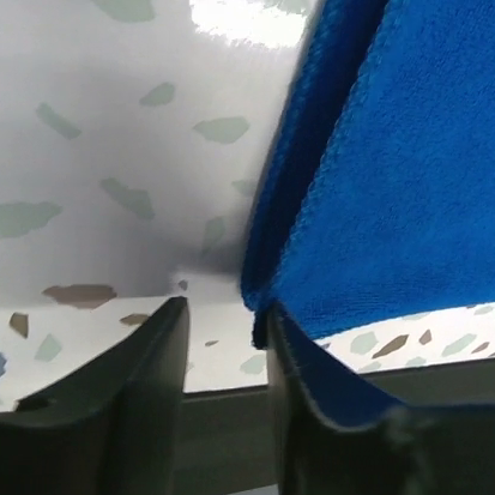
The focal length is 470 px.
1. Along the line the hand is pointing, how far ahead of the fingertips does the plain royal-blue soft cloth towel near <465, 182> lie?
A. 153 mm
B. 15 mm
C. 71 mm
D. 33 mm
D
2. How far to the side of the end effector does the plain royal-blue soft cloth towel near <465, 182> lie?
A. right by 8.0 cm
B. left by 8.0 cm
A
